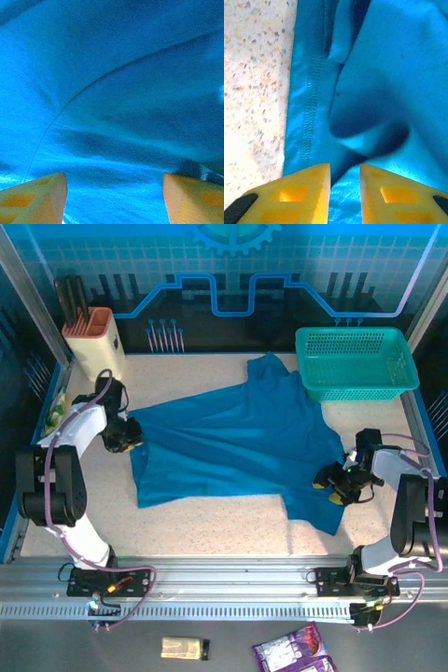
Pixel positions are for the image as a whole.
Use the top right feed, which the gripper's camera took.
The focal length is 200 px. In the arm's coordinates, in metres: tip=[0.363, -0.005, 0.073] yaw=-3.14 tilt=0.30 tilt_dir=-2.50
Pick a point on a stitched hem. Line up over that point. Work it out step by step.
Stitched hem: pixel (310, 112)
Where the gripper would land: (326, 125)
Offset right in the picture ≈ -0.011 m
Offset up in the picture ≈ 0.011 m
Picture right, in the arm's axes = (cos(yaw), sin(yaw)) = (cos(-3.14), sin(-3.14)) = (-1.000, -0.002)
Picture up, in the arm's axes = (-sin(yaw), cos(yaw)) = (0.002, -1.000)
Move = offset right · picture right + offset up · picture up = -0.011 · (-1.000, -0.002) + 0.011 · (0.002, -1.000) = (0.011, -0.011) m
Goal = tip + move = (0.363, -0.005) + (0.011, -0.011) = (0.374, -0.016) m
Distance to move = √(0.011² + (-0.011)²) = 0.016 m
Lined up to begin with (within 0.02 m)? 0.016 < 0.02, so yes
